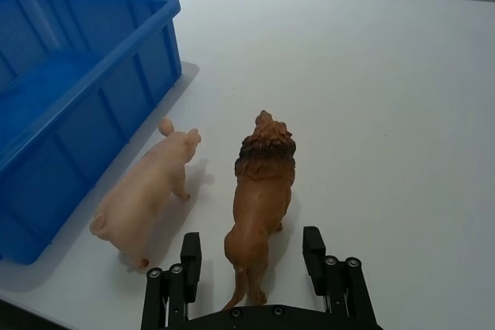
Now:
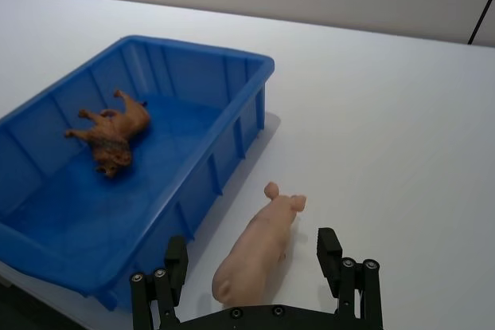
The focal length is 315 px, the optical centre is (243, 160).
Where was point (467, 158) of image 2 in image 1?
[379, 95]
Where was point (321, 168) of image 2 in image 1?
[236, 112]
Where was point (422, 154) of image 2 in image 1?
[337, 94]
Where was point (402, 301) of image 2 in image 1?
[301, 229]
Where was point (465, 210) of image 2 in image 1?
[372, 142]
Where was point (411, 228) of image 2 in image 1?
[318, 162]
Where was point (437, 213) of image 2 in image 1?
[345, 146]
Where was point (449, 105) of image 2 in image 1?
[368, 48]
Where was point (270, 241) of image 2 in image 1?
[155, 174]
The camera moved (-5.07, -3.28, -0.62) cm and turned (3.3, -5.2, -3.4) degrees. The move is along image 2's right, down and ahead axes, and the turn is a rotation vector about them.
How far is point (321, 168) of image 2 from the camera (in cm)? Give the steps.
In image 1: (236, 112)
Lens distortion: small
Without the rotation = (236, 112) rotated by (-3.3, 5.2, 3.4) degrees = (267, 131)
Disparity in x = 267 - 321 = -54 px
Pixels from centre = 267 - 243 = 24 px
Depth = (focal length · move right - pixels from centre · move ahead) / disparity = (315 · (-5.07) - 24 · (-0.62)) / (-54) = (-1597.05 - (-14.88)) / (-54) = -1582.17 / (-54) = 29.3 cm
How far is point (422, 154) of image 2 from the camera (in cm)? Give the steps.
In image 1: (337, 94)
Lens distortion: small
Without the rotation = (337, 94) rotated by (-3.3, 5.2, 3.4) degrees = (371, 118)
Disparity in x = 371 - 422 = -51 px
Pixels from centre = 371 - 243 = 128 px
Depth = (focal length · move right - pixels from centre · move ahead) / disparity = (315 · (-5.07) - 128 · (-0.62)) / (-51) = (-1597.05 - (-79.36)) / (-51) = -1517.69 / (-51) = 29.8 cm
